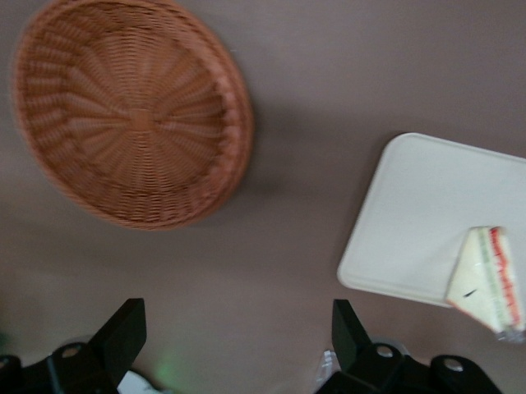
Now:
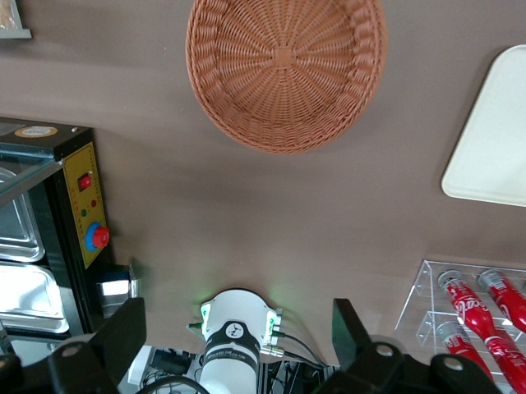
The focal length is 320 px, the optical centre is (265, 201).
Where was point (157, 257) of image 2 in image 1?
[19, 324]
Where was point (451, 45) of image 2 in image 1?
[337, 124]
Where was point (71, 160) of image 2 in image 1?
out of view
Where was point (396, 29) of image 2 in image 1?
[273, 100]
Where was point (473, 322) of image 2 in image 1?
out of view
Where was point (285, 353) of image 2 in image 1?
out of view
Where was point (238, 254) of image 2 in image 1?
hidden
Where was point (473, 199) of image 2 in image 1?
[376, 290]
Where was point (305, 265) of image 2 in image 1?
[193, 346]
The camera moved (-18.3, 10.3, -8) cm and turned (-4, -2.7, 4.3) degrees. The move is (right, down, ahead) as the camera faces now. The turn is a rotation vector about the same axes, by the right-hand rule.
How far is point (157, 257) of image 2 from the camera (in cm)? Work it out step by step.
Match in image 1: (19, 324)
Lens distortion: small
Without the rotation = (19, 324) rotated by (4, 2.7, -4.3) degrees = (56, 312)
Disparity in x = 56 - 157 = -101 px
Pixels from centre = 56 - 265 = -209 px
Depth = (focal length * move right - pixels from centre * move ahead) / disparity = (320 * (-18.3) - (-209) * (-8)) / (-101) = (-5856 - 1672) / (-101) = -7528 / (-101) = 74.5 cm
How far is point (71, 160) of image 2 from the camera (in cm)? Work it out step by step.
Match in image 1: out of view, so can't triangulate
Depth by eye ~ 53.8 cm
